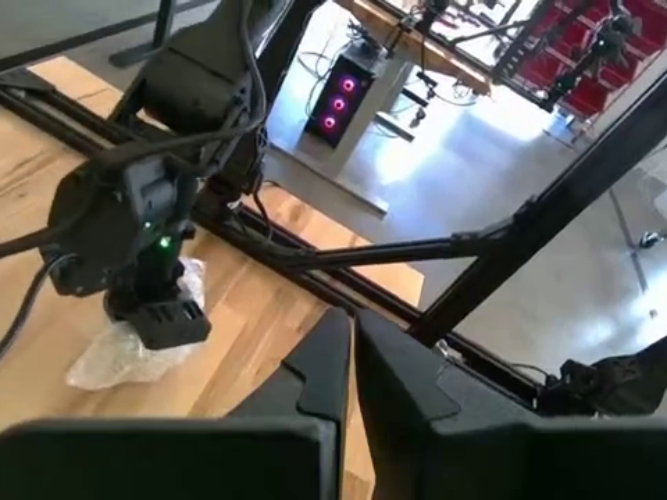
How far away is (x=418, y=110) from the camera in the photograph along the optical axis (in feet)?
10.399

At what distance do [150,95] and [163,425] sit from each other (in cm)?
33.0

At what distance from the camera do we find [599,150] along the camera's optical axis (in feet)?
1.438

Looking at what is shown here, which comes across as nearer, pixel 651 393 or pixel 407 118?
pixel 651 393

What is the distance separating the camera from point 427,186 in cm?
268.2

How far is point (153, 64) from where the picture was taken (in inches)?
12.59

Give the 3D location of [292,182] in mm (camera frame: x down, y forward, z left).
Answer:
(-322, 2156, 200)

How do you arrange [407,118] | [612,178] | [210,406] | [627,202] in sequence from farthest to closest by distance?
[627,202]
[407,118]
[210,406]
[612,178]

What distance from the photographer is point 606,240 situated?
3287 mm

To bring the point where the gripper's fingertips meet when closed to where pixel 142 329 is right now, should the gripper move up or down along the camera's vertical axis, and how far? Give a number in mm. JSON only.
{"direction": "down", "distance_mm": 45}

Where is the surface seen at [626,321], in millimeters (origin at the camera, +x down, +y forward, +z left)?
(416, 2661, -1693)

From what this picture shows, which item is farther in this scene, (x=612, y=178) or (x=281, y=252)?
(x=281, y=252)

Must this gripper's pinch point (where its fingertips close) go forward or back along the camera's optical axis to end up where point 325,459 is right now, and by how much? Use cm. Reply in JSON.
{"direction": "back", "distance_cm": 7.5}

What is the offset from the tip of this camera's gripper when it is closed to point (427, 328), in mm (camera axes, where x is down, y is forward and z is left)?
(91, 530, -126)

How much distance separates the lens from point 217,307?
58.1cm

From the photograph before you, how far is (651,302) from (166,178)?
133.81 inches

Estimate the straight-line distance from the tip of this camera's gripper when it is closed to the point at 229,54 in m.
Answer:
0.292

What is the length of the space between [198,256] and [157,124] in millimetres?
307

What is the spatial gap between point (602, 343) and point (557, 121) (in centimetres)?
247.3

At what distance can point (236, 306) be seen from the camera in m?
0.596

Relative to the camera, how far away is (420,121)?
319.3cm

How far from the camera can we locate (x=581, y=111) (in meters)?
3.832

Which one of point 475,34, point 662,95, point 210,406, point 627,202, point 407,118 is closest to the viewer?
point 662,95

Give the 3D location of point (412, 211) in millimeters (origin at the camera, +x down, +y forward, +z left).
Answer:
(-203, 2423, -414)

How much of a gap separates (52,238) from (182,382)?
25.8 cm

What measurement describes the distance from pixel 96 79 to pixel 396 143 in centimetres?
228.9

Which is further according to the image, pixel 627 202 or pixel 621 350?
pixel 627 202
